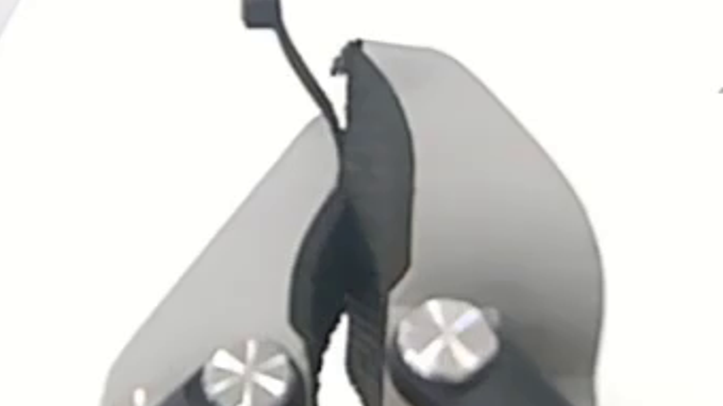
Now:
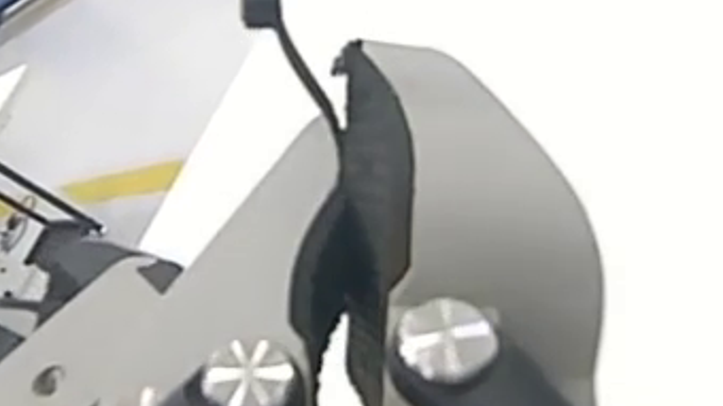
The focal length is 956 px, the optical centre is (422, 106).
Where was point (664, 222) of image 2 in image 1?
hidden
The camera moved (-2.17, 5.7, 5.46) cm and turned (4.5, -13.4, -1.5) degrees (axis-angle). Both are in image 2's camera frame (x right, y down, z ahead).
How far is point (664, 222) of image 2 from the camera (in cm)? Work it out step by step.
In image 1: hidden, so can't triangulate
Estimated depth ≈ 32.8 cm
